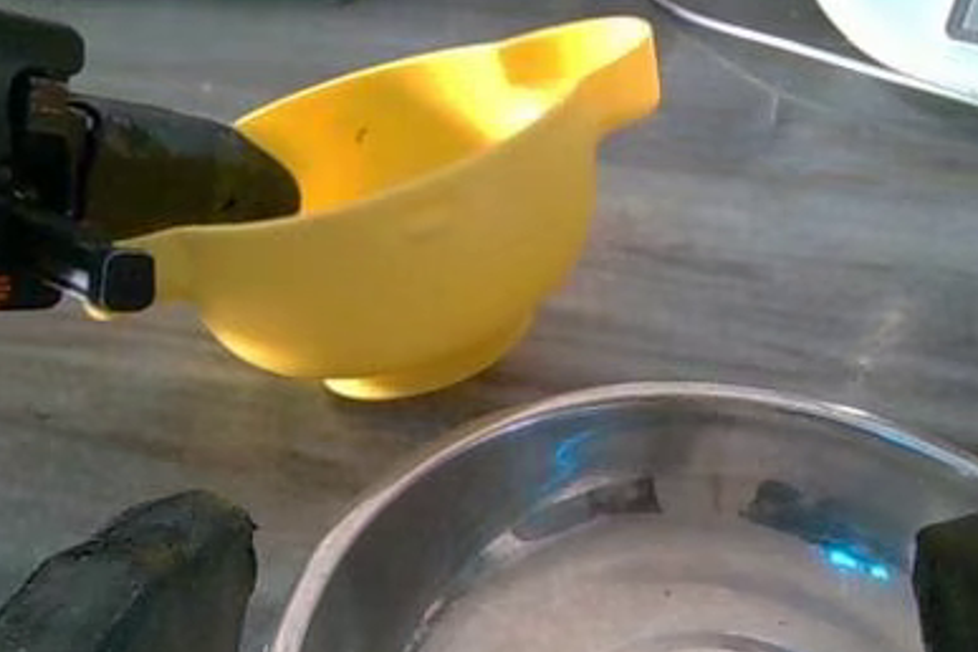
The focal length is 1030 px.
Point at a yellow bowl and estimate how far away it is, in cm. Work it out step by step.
Location: (433, 205)
Opposite edges: (161, 298), (596, 173)
Span in pixels = √((596 - 161)² + (298 - 173)²) = 453 px
True span ≈ 9.7 cm
Distance = focal length · true span / span in pixels = 1030 · 9.7 / 453 = 22.1 cm
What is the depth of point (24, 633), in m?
0.069
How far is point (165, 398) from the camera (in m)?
0.259
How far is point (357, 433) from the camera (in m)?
0.252
